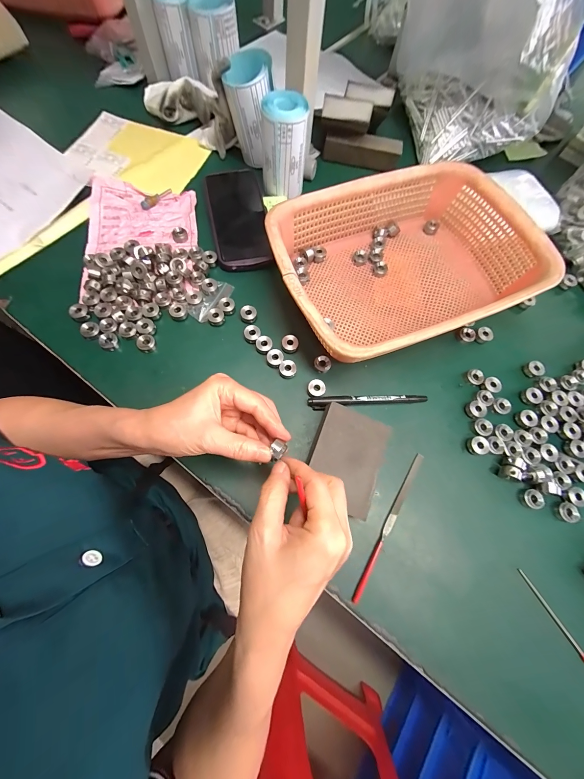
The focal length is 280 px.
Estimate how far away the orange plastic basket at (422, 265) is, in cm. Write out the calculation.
Opposite edges: (292, 299), (529, 216)
Physical size across the view ≈ 30.1 cm
Size in the image = √((529 − 292)² + (299 − 216)²) = 251 px
Depth = focal length × physical size ÷ size in the image = 280 × 30.1 ÷ 251 = 33.6 cm
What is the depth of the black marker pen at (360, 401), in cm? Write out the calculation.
Opposite edges: (307, 404), (425, 396)
Physical size across the view ≈ 13.6 cm
Size in the image = √((425 − 307)² + (404 − 396)²) = 118 px
Depth = focal length × physical size ÷ size in the image = 280 × 13.6 ÷ 118 = 32.3 cm
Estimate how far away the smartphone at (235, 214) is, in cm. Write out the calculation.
Opposite edges: (230, 172), (246, 270)
Physical size across the view ≈ 13.8 cm
Size in the image = √((246 − 230)² + (270 − 172)²) = 99 px
Depth = focal length × physical size ÷ size in the image = 280 × 13.8 ÷ 99 = 39.0 cm
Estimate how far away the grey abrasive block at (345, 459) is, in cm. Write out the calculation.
Opposite edges: (379, 421), (350, 516)
Physical size across the view ≈ 10.1 cm
Size in the image = √((379 − 350)² + (516 − 421)²) = 99 px
Depth = focal length × physical size ÷ size in the image = 280 × 10.1 ÷ 99 = 28.6 cm
